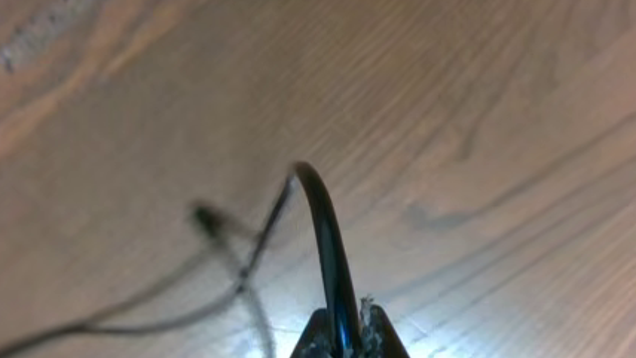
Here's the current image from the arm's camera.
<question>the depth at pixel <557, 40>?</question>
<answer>31.3 centimetres</answer>
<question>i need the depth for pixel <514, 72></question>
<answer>31.4 centimetres</answer>
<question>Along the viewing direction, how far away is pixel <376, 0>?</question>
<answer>30.6 centimetres</answer>
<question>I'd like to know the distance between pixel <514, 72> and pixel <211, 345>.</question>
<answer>26.8 centimetres</answer>
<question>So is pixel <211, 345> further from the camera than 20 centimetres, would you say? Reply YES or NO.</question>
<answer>YES</answer>
